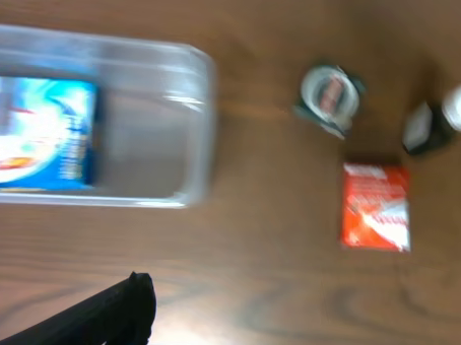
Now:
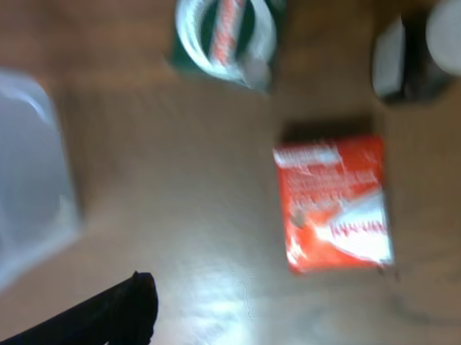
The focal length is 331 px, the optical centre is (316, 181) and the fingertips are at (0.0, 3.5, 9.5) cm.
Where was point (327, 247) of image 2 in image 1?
[369, 229]
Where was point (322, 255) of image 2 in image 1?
[365, 234]
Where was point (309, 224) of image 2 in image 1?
[360, 212]
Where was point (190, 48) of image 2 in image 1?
[310, 101]
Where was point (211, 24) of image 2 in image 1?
[323, 91]
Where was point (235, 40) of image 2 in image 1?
[336, 102]
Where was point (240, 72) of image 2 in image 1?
[334, 119]
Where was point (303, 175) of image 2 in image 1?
[361, 181]
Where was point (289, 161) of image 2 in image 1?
[354, 172]
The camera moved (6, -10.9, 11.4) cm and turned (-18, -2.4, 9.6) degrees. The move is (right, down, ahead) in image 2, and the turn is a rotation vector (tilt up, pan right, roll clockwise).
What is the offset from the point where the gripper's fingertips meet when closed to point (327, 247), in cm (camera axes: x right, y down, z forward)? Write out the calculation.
Same point in image 1: (369, 229)
Lens distortion: small
With the camera's turn undone = (369, 229) rotated by (18, 2.4, -9.6) degrees = (382, 114)
Parallax in y = 114 - 247 = -133 px
Pixels from centre = 114 - 181 = -67 px
Depth = (focal length · move down - pixels from centre · move ahead) / parallax = (331 · (-10.9) - (-67) · 11.4) / (-133) = (-3607.9 - (-763.8)) / (-133) = -2844.1 / (-133) = 21.4 cm
Right of the camera = (x - centre x) · depth / focal length = (327 - 316) · 21.4 / 331 = 0.7 cm
Down from the camera = (y - centre y) · depth / focal length = (247 - 181) · 21.4 / 331 = 4.3 cm
Offset = (right, down, depth) - fingertips = (0.7, 4.3, 21.4) - (0.0, 3.5, 9.5) = (0.7, 0.8, 11.9) cm
Would the fingertips close on that exact spot? no
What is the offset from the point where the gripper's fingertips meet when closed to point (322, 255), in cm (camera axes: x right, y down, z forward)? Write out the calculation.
Same point in image 1: (365, 234)
Lens distortion: small
With the camera's turn undone = (365, 234) rotated by (18, 2.4, -9.6) degrees = (379, 119)
Parallax in y = 119 - 255 = -136 px
Pixels from centre = 119 - 181 = -62 px
Depth = (focal length · move down - pixels from centre · move ahead) / parallax = (331 · (-10.9) - (-62) · 11.4) / (-136) = (-3607.9 - (-706.8)) / (-136) = -2901.1 / (-136) = 21.3 cm
Right of the camera = (x - centre x) · depth / focal length = (322 - 316) · 21.3 / 331 = 0.4 cm
Down from the camera = (y - centre y) · depth / focal length = (255 - 181) · 21.3 / 331 = 4.8 cm
Offset = (right, down, depth) - fingertips = (0.4, 4.8, 21.3) - (0.0, 3.5, 9.5) = (0.4, 1.3, 11.8) cm
Would the fingertips close on that exact spot? no
